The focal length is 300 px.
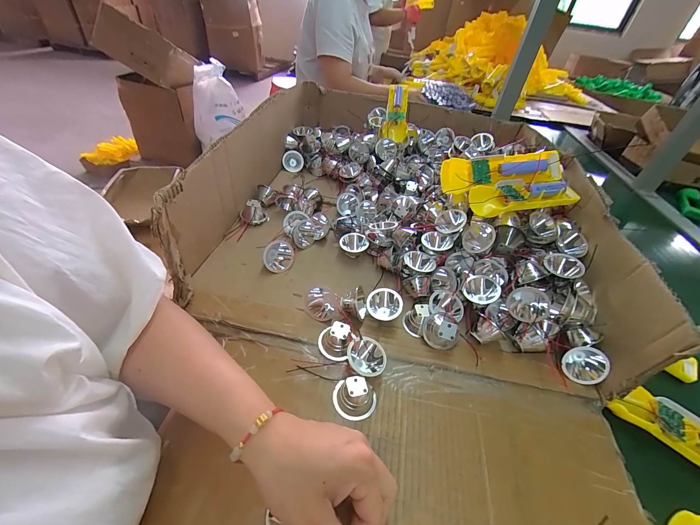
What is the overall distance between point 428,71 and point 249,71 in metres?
1.298

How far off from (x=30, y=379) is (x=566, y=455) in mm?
401

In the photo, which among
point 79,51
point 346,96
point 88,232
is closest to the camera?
point 88,232

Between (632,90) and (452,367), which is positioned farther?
(632,90)

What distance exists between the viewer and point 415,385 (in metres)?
0.331

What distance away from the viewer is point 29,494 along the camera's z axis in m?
0.148

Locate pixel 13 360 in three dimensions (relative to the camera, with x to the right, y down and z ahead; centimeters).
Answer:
(-15.2, 4.4, 13.7)

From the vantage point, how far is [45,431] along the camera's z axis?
15.3 cm

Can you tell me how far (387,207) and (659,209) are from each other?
0.593 m

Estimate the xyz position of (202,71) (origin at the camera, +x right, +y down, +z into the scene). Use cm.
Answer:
(-51.4, -66.4, 105.7)

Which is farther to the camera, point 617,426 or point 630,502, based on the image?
point 617,426

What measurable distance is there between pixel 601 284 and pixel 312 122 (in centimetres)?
58.4

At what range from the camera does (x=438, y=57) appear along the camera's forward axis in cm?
97.0

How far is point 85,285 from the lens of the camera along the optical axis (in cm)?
20.7

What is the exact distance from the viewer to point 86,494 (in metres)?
0.169

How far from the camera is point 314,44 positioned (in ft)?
2.294

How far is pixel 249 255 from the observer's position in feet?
1.398

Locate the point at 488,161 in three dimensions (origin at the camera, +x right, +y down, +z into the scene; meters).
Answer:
(0.180, -0.131, 0.395)

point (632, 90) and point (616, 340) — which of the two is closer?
point (616, 340)

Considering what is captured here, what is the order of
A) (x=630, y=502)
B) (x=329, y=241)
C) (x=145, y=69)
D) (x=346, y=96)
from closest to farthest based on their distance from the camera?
1. (x=630, y=502)
2. (x=329, y=241)
3. (x=346, y=96)
4. (x=145, y=69)

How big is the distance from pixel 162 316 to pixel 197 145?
1322 mm

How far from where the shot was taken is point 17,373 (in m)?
0.138

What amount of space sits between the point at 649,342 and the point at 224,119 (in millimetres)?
1406
